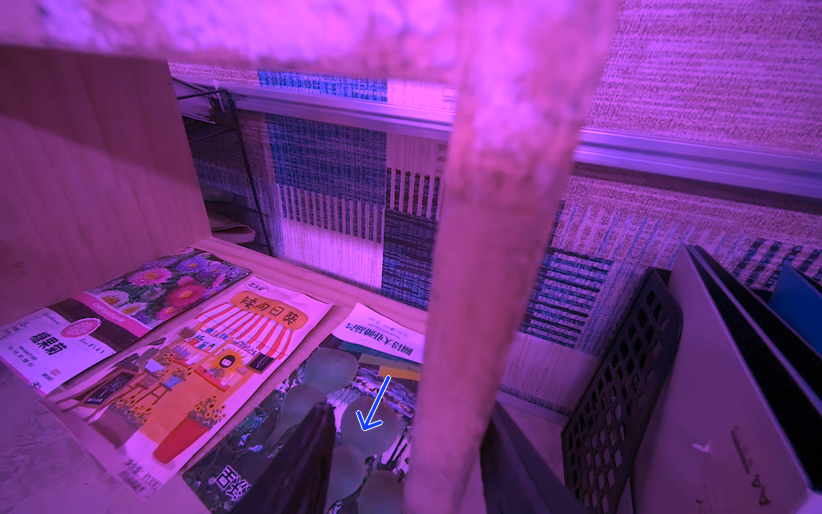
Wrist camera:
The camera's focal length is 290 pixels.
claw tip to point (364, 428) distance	12.7 cm.
